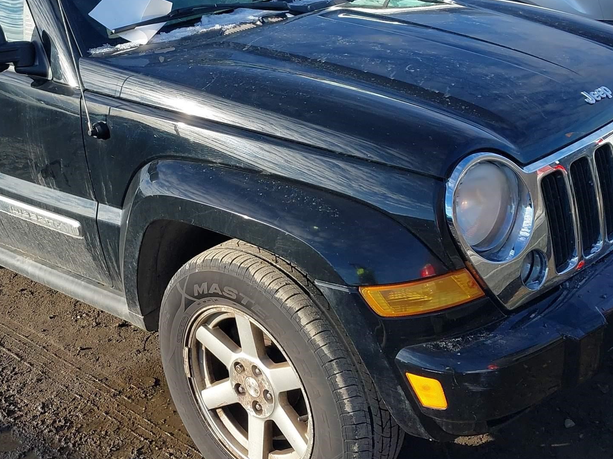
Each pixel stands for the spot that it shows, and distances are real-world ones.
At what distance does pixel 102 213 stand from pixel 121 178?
0.19 metres

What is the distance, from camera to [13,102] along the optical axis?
124 inches

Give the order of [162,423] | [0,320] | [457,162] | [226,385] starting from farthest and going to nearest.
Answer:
[0,320] > [162,423] > [226,385] > [457,162]

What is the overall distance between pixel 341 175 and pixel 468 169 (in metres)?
0.33

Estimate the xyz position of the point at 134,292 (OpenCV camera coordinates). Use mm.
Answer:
(-588, 217, 2990)

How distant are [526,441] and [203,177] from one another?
4.76 feet

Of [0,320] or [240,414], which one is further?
[0,320]

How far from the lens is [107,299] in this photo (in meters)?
3.17

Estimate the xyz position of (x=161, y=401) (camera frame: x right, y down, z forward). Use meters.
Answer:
(-0.57, 0.67, 3.47)

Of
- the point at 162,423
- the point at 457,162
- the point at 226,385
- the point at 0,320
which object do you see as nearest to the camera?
the point at 457,162

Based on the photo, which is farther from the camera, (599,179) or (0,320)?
(0,320)

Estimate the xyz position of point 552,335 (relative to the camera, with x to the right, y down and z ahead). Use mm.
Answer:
(638, 274, 2379)

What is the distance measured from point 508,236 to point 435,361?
396 millimetres

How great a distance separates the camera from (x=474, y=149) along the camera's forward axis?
92.6 inches

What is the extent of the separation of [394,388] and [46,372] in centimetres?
192

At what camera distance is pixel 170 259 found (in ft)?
9.64

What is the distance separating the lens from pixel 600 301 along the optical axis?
8.23ft

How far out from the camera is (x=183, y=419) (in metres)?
3.01

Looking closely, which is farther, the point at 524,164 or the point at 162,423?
the point at 162,423

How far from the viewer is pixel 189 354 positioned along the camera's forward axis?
9.45 feet

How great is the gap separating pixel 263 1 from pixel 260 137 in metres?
1.15

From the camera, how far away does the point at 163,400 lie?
348cm

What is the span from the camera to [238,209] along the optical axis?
2466 mm
